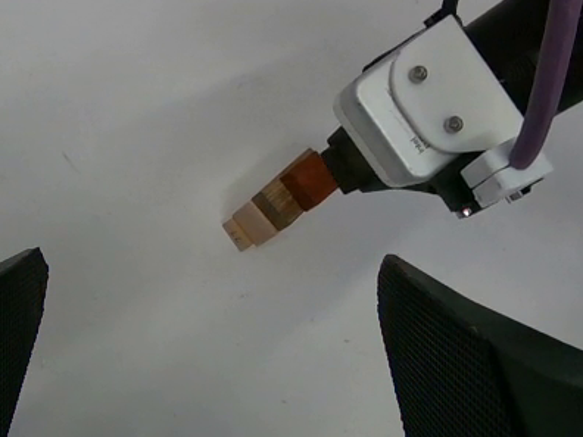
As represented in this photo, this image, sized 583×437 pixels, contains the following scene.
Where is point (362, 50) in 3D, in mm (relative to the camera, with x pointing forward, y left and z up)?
(568, -69, 165)

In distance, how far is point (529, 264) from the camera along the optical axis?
1.927ft

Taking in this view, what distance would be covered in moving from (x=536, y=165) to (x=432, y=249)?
0.341 m

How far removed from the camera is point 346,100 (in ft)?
0.646

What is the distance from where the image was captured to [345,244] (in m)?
0.478

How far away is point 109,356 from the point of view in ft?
1.159

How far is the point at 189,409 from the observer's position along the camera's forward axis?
1.209 feet

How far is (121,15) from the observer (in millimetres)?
439

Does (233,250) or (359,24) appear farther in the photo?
(359,24)

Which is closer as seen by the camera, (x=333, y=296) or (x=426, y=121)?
(x=426, y=121)

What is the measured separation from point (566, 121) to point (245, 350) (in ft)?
1.678

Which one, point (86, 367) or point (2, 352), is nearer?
point (2, 352)

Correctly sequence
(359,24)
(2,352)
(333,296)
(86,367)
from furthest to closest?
(359,24) → (333,296) → (86,367) → (2,352)

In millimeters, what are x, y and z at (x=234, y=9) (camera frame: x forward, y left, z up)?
(501, 50, 185)

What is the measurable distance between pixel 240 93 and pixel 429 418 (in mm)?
393

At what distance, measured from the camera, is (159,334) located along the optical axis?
37.4 centimetres

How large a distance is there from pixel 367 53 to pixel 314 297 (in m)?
0.261

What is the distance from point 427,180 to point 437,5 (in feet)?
1.735

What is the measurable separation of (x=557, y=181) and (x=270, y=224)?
0.404m

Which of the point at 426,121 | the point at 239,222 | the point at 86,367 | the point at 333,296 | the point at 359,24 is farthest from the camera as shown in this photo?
the point at 359,24

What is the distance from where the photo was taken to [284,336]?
0.422 m

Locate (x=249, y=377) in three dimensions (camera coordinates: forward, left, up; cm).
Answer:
(39.8, 2.9, -10.9)

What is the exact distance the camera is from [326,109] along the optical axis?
0.516m
